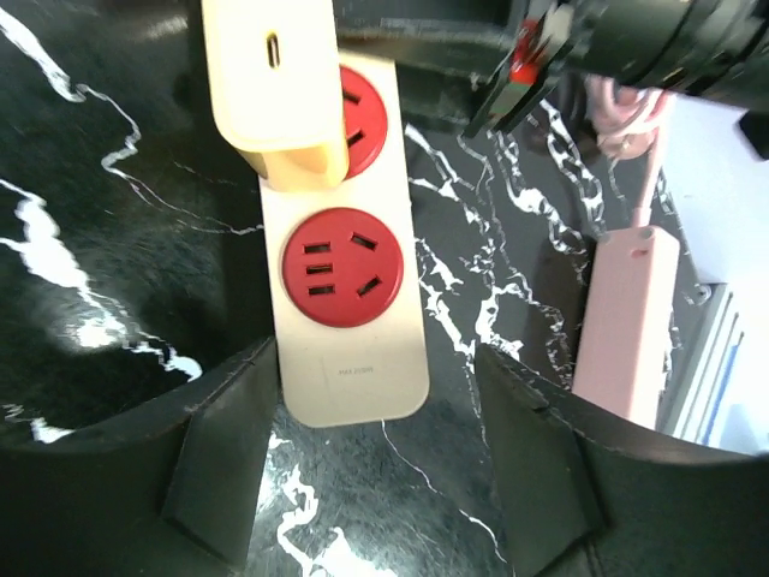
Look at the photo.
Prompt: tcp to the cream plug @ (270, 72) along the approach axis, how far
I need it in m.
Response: 0.02

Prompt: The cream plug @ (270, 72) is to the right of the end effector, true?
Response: No

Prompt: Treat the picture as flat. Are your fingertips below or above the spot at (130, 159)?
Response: Below

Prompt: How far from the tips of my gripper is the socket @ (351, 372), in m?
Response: 0.01

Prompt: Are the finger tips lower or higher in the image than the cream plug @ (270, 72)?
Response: Lower

